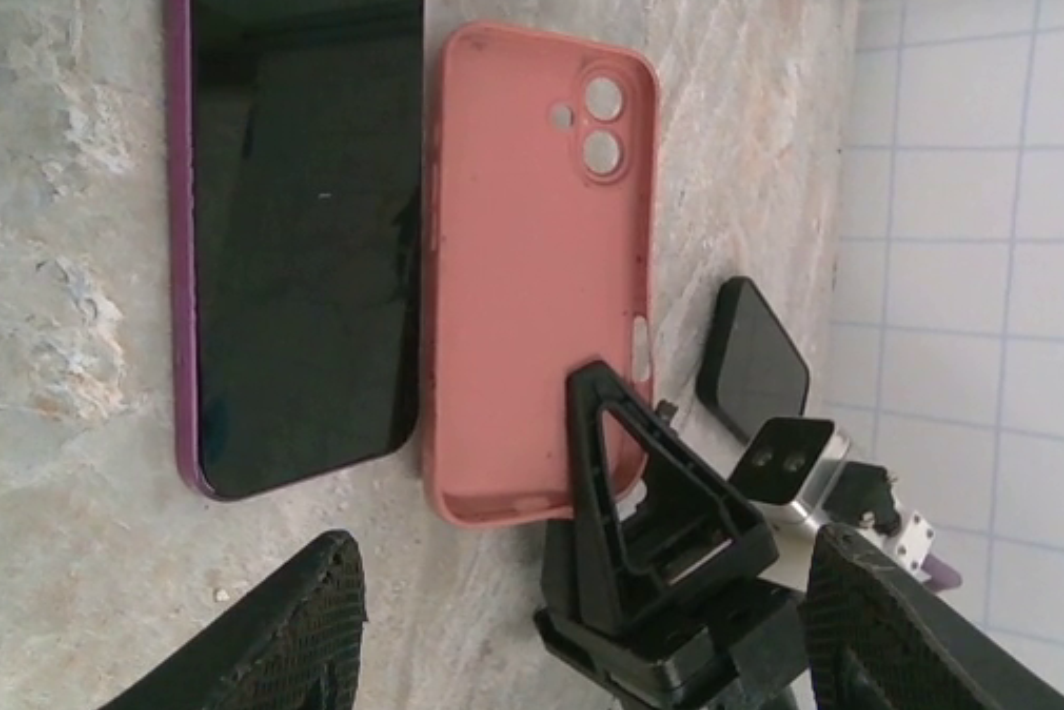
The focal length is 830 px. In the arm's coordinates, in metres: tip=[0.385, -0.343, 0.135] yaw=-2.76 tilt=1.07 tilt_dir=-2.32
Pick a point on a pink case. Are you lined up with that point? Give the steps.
Pink case: pixel (538, 241)
Spot straight below the gripper: (39, 427)
Gap right in the image ≈ 0.132 m
Gap up in the image ≈ 0.032 m
Image right, in the arm's axes = (cos(yaw), sin(yaw)) = (cos(-2.76), sin(-2.76)) = (-0.928, -0.372)
Image up, in the arm's axes = (-sin(yaw), cos(yaw)) = (0.372, -0.928)
Move = gap right * image right + gap up * image up = 0.132 * (-0.928, -0.372) + 0.032 * (0.372, -0.928) = (-0.111, -0.079) m
Goal = tip + move = (0.385, -0.343) + (-0.111, -0.079) = (0.274, -0.422) m
Distance to move = sqrt((-0.111)^2 + (-0.079)^2) = 0.136 m
Lined up (within 0.02 m)? 0.136 >= 0.02, so no
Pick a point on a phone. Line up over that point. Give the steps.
Phone: pixel (293, 30)
Spot straight below the gripper: (39, 427)
Gap right in the image ≈ 0.058 m
Gap up in the image ≈ 0.085 m
Image right, in the arm's axes = (cos(yaw), sin(yaw)) = (cos(-2.76), sin(-2.76)) = (-0.928, -0.372)
Image up, in the arm's axes = (-sin(yaw), cos(yaw)) = (0.372, -0.928)
Move = gap right * image right + gap up * image up = 0.058 * (-0.928, -0.372) + 0.085 * (0.372, -0.928) = (-0.022, -0.100) m
Goal = tip + move = (0.385, -0.343) + (-0.022, -0.100) = (0.363, -0.443) m
Distance to move = sqrt((-0.022)^2 + (-0.100)^2) = 0.102 m
Lined up before moving (within 0.02 m)? 0.102 >= 0.02, so no
